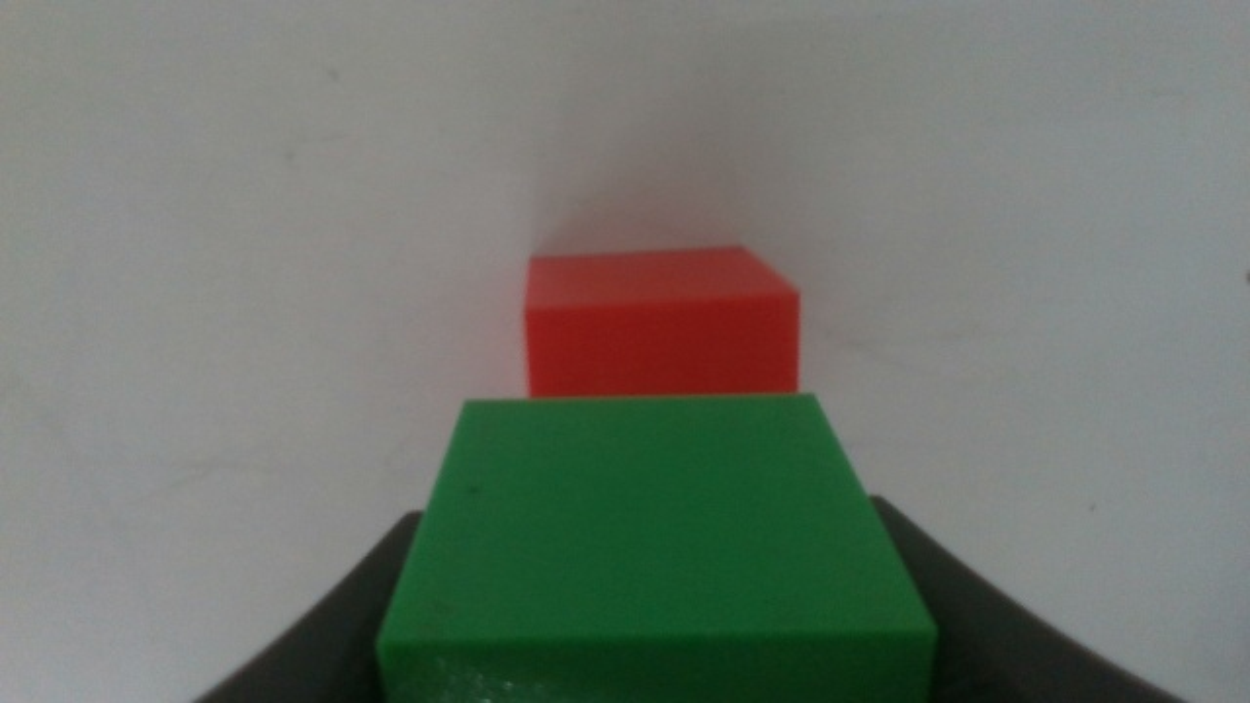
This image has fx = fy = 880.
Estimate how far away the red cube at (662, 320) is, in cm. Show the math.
Physical size ≈ 5.3 cm
Opposite edges: (524, 324), (799, 318)
Apparent size = √((799 − 524)² + (324 − 318)²) = 275 px
Distance = focal length × physical size ÷ apparent size = 880 × 5.3 ÷ 275 = 17.0 cm
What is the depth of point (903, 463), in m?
0.222
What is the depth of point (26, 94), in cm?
18.1
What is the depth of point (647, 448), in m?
0.110
